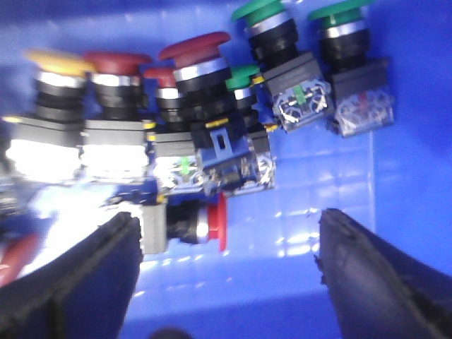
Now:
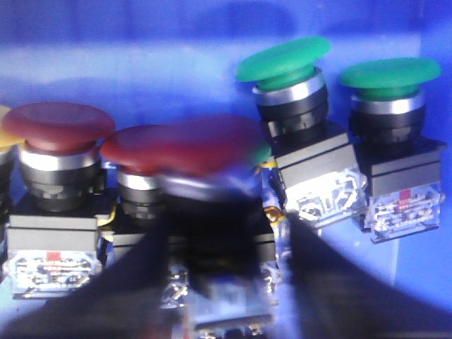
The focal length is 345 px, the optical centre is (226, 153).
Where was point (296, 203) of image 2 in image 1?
[281, 108]
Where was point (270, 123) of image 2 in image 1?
[257, 49]
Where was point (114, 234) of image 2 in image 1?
[155, 133]
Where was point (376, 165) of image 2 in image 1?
[336, 75]
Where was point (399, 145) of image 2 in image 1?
[351, 59]
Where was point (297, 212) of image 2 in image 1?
[283, 115]
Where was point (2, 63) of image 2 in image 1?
[75, 28]
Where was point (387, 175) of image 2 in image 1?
[345, 82]
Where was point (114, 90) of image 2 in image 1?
[148, 41]
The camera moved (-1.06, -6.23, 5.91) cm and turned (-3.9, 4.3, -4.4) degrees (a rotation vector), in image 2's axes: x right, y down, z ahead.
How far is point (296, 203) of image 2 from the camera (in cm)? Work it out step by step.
Same point in image 1: (281, 108)
Lens distortion: small
Corrected for the turn = (281, 108) rotated by (3.9, -4.3, 4.4) degrees = (259, 88)
Disparity in y = 88 - 203 = -115 px
Pixels from centre = 88 - 153 = -65 px
Depth = (focal length * move down - pixels from centre * move ahead) / disparity = (345 * (-6.23) - (-65) * 5.91) / (-115) = (-2149.35 - (-384.15)) / (-115) = -1765.2 / (-115) = 15.3 cm
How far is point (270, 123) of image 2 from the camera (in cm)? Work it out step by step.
Same point in image 1: (257, 49)
Lens distortion: small
Corrected for the turn = (257, 49) rotated by (3.9, -4.3, 4.4) degrees = (240, 25)
Disparity in y = 25 - 123 = -98 px
Pixels from centre = 25 - 153 = -128 px
Depth = (focal length * move down - pixels from centre * move ahead) / disparity = (345 * (-6.23) - (-128) * 5.91) / (-98) = (-2149.35 - (-756.48)) / (-98) = -1392.87 / (-98) = 14.2 cm
